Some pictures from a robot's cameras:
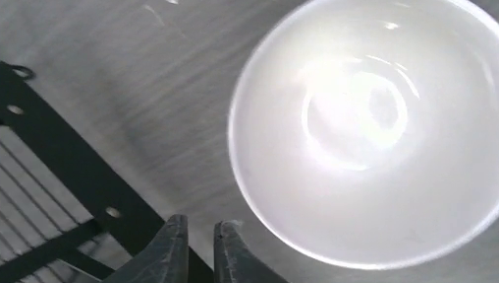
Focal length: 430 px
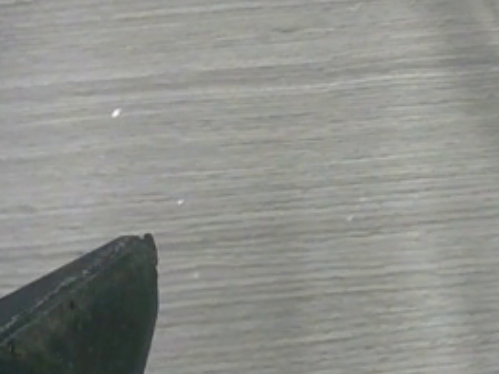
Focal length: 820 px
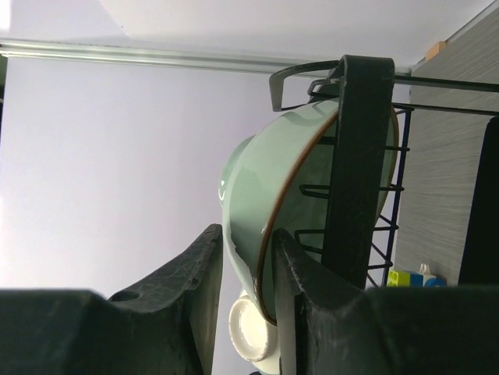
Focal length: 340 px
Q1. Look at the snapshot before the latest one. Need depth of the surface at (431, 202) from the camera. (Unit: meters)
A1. approx. 0.32 metres

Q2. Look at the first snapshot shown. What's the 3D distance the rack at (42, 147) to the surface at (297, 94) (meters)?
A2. approx. 0.16 metres

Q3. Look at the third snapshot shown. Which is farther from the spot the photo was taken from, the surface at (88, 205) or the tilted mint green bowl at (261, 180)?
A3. the surface at (88, 205)

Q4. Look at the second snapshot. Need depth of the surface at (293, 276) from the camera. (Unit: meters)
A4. approx. 0.33 metres

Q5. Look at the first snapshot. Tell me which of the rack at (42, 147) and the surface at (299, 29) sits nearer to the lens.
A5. the surface at (299, 29)

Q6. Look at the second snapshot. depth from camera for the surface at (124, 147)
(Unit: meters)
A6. approx. 0.35 metres

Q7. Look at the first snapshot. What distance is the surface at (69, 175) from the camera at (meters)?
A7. approx. 0.25 metres

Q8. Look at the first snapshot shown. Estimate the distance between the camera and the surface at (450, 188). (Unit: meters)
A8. approx. 0.19 metres

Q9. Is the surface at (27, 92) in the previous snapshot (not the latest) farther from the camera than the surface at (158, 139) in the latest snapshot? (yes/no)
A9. no

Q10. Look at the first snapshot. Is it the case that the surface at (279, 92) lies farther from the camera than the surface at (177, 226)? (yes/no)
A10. yes

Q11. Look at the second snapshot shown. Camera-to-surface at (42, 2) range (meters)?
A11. approx. 0.36 metres

